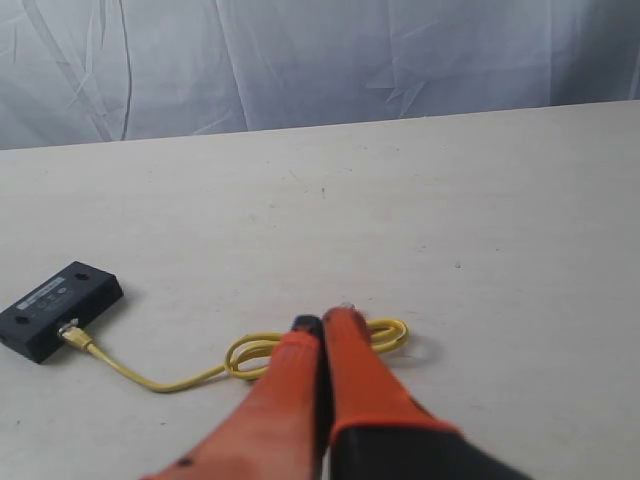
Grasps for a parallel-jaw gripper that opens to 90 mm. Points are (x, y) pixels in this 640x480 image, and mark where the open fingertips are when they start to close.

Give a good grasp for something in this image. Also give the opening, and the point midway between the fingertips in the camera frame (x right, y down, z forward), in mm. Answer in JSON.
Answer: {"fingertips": [[221, 397], [285, 334]], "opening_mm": 62, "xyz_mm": [-43, 98, 335]}

